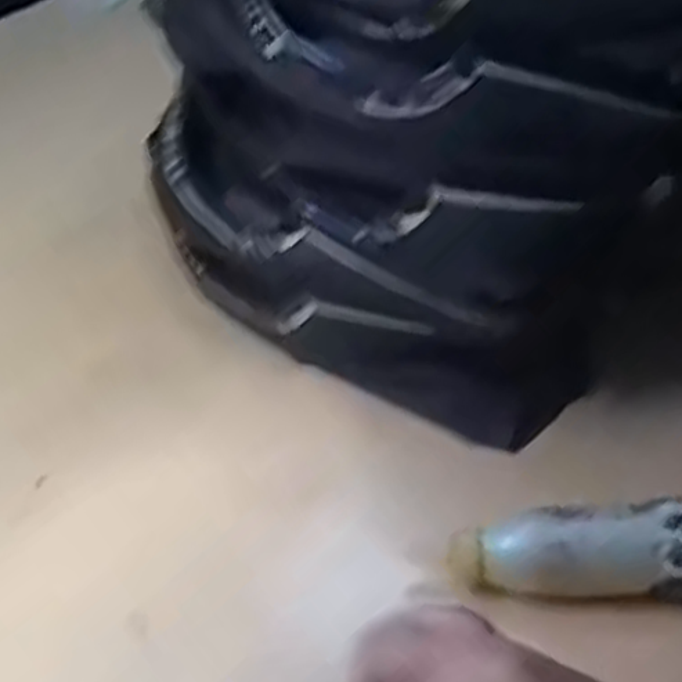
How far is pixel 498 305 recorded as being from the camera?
1.692ft

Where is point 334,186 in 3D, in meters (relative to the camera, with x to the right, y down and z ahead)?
(-0.004, -0.085, 0.553)

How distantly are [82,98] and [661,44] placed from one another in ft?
2.545

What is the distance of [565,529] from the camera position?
0.475 meters

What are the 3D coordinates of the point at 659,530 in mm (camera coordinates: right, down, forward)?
(147, 88, 467)

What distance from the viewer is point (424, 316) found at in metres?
0.539

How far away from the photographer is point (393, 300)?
0.544 meters

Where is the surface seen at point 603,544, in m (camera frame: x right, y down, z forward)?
(0.122, 0.094, 0.468)

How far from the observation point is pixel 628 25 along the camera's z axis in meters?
0.436

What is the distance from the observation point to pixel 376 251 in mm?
529

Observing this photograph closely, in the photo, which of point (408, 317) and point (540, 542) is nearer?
point (540, 542)

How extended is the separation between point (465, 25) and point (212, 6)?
159mm

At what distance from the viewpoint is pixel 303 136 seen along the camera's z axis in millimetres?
562

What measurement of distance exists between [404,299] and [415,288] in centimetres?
1.1

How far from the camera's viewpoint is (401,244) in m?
0.518

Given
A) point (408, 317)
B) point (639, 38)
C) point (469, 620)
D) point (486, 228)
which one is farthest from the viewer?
point (408, 317)

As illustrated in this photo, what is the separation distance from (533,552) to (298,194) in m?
0.234

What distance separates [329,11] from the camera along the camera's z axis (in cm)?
50.5

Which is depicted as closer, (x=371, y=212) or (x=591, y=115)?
(x=591, y=115)

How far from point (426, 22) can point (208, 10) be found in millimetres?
147

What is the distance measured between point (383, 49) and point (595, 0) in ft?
0.347

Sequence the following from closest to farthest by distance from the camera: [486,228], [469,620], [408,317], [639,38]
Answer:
[469,620] < [639,38] < [486,228] < [408,317]

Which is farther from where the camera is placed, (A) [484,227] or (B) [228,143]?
(B) [228,143]
